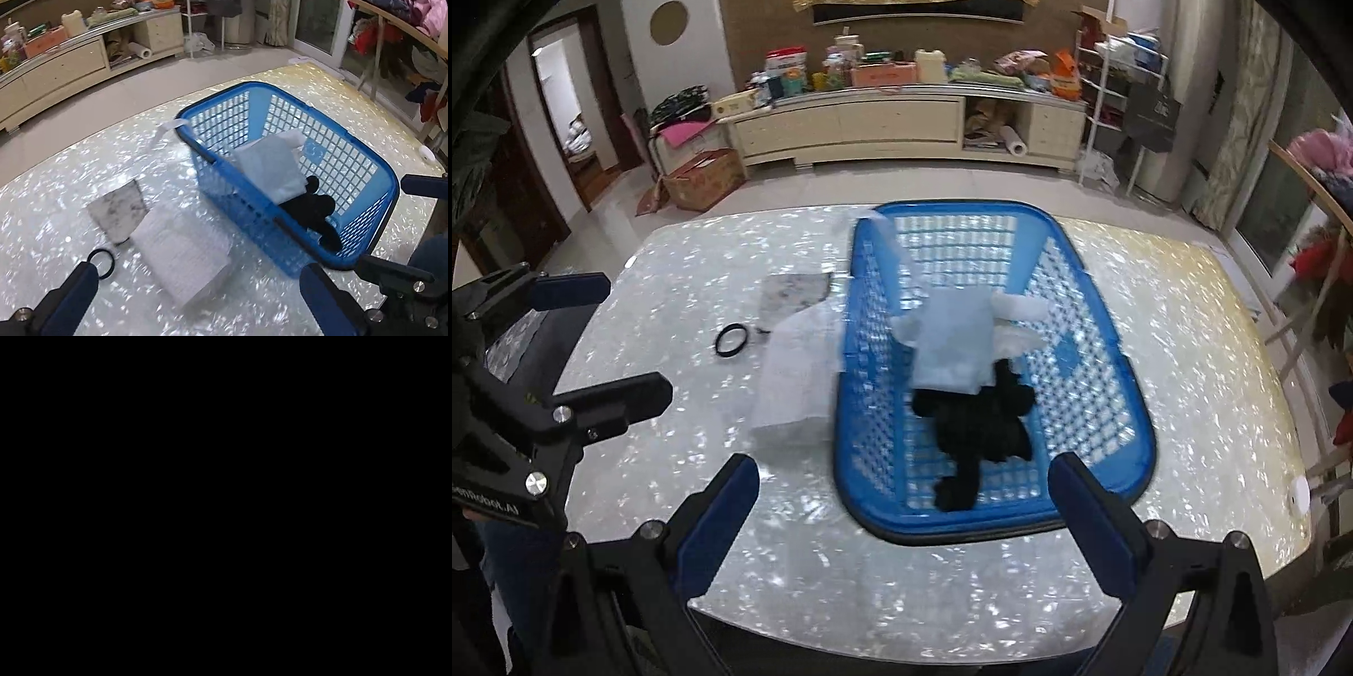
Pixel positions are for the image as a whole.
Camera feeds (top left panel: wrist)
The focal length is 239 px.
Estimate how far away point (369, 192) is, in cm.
26.5
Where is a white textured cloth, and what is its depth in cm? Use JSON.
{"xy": [183, 251], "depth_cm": 29.1}
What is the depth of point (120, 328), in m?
0.265
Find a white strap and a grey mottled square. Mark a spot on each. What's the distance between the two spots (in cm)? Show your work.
White strap: pixel (180, 123), depth ≈ 27.6 cm
Grey mottled square: pixel (117, 211), depth ≈ 35.6 cm
Difference in the image plane ≈ 15.2 cm
Depth difference = 35.6 − 27.6 = 8.0 cm
Total distance = √(difference in the image plane² + depth difference²) = √(15.2² + 8.0²) = 17.2 cm
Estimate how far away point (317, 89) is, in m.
0.570
